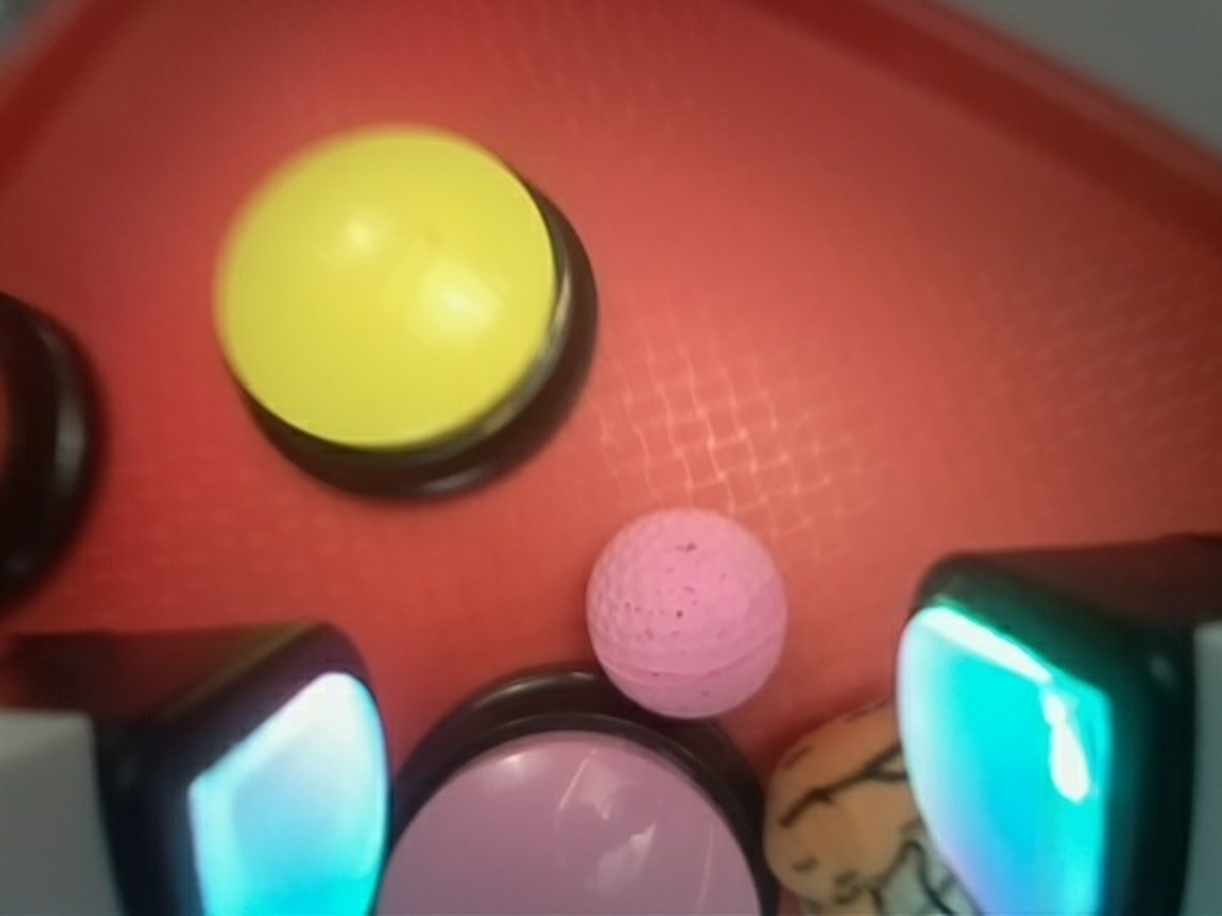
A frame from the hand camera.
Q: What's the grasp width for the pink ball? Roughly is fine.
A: Around 0.04 meters
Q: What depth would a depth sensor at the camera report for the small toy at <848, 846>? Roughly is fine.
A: Around 0.13 meters
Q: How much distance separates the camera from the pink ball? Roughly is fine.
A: Around 0.13 meters
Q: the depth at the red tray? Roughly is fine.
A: Around 0.18 meters
